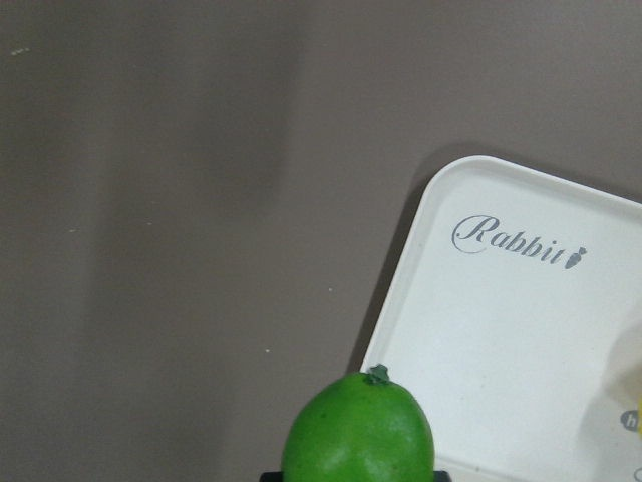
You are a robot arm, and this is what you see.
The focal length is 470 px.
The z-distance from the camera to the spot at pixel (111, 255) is 32.1 cm.
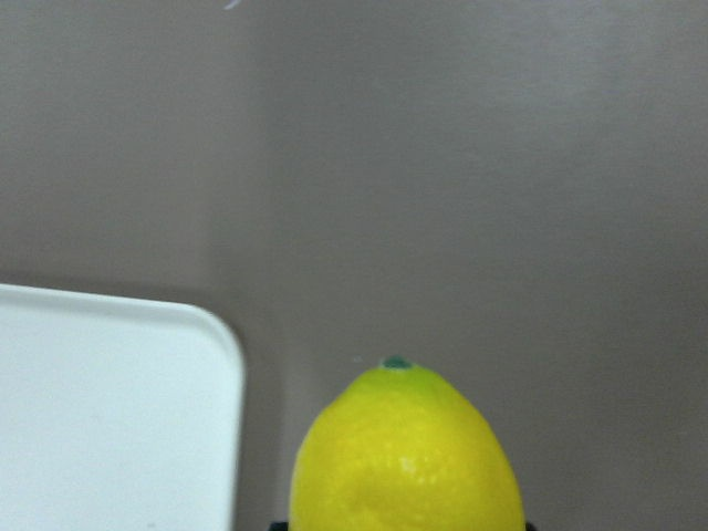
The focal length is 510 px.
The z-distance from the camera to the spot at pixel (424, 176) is 24.7 cm.
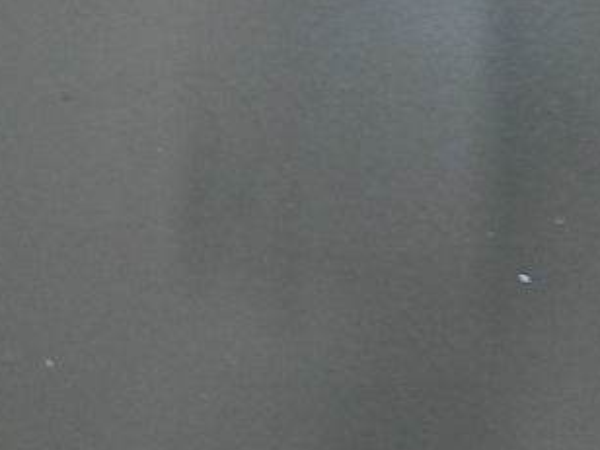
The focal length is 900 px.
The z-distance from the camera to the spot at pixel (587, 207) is 30.6 cm.
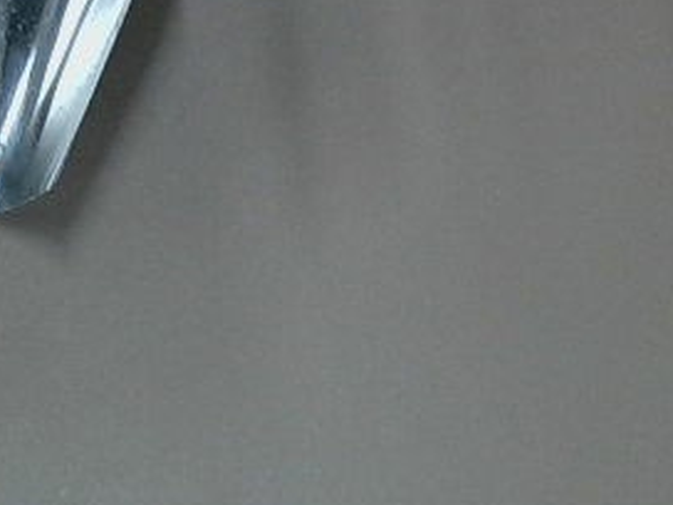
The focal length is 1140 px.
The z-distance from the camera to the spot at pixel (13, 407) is 33.4 cm.
